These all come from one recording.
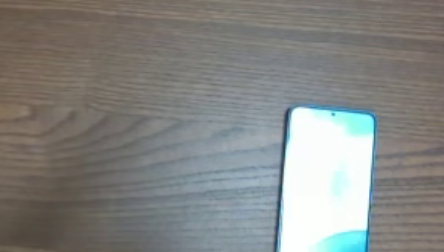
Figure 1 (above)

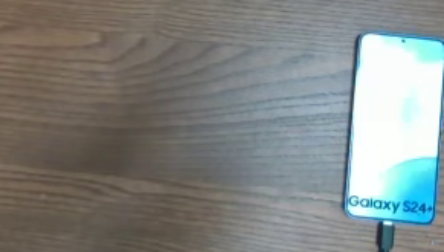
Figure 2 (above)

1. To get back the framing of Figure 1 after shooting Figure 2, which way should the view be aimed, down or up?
Up.
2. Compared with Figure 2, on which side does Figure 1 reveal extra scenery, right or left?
Right.
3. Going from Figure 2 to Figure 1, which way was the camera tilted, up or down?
Up.
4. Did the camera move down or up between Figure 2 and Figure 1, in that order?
Up.
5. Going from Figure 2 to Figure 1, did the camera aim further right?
Yes.
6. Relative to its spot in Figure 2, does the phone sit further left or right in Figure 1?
Left.
